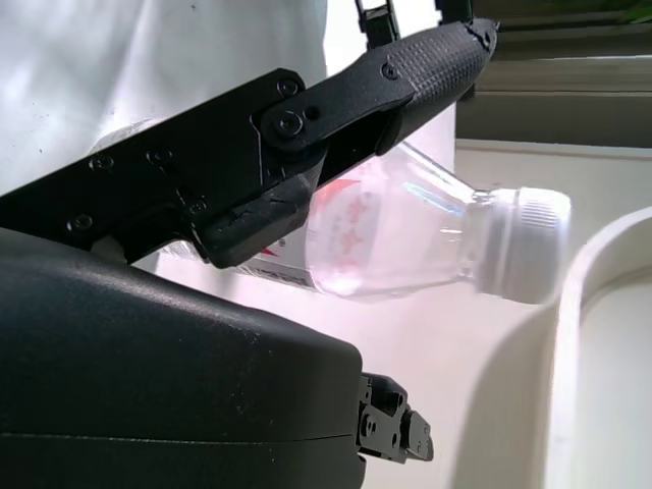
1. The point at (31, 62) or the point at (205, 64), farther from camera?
The point at (205, 64).
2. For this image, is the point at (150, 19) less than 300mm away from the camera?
yes
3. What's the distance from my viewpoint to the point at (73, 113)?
The camera is 152mm from the point at (73, 113).
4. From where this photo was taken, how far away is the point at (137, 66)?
Depth: 174mm.
